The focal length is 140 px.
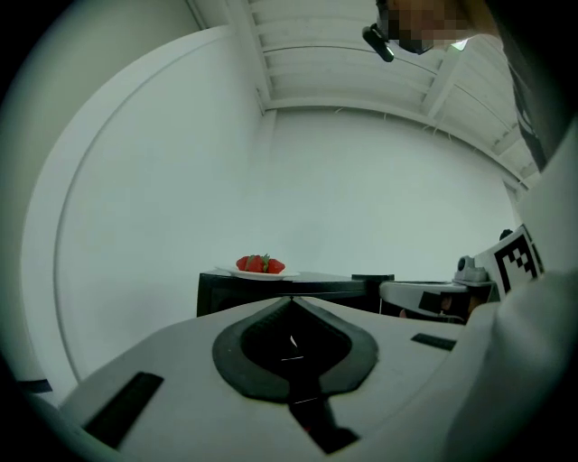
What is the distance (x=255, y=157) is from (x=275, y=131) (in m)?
0.394

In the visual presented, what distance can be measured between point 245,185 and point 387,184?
1.181 m

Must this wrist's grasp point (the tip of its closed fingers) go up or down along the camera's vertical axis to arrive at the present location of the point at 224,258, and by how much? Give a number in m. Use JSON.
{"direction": "down", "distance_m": 0.130}

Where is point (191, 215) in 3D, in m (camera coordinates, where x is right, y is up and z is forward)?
(-0.458, 0.068, 0.546)

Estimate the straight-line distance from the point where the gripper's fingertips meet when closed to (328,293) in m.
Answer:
0.156

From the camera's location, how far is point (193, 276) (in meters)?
0.562

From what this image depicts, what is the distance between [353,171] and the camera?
102.5cm

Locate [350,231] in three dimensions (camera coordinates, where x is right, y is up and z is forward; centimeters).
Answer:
(44.1, -1.1, 94.9)

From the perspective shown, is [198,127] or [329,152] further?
[329,152]

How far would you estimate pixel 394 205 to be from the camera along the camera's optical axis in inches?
37.19

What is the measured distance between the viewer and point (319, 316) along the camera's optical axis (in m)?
0.073

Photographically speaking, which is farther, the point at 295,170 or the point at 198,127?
the point at 295,170

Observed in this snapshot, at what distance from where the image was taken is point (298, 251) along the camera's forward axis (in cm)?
96.1

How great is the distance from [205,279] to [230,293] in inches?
1.71

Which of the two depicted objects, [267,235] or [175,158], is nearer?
[175,158]

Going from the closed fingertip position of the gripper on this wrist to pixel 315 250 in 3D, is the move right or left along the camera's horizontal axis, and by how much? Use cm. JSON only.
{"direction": "right", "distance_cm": 17.0}

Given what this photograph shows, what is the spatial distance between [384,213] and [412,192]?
1.274ft

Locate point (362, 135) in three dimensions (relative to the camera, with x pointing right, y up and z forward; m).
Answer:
(0.699, 0.916, 1.079)

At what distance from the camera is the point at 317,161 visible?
1.070 m

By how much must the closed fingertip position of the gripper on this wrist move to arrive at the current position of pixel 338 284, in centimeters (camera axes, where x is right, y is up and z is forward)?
(8.4, -5.3, 13.6)

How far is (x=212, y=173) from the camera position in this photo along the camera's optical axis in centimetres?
65.8

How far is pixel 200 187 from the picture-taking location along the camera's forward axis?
1.934 ft

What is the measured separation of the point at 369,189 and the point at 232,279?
3.779 ft

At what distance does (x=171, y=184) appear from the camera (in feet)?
1.393

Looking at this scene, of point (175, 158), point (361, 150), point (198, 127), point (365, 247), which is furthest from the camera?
point (361, 150)

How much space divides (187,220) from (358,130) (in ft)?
5.188

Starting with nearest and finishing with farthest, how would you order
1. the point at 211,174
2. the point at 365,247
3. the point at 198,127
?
the point at 198,127 < the point at 211,174 < the point at 365,247
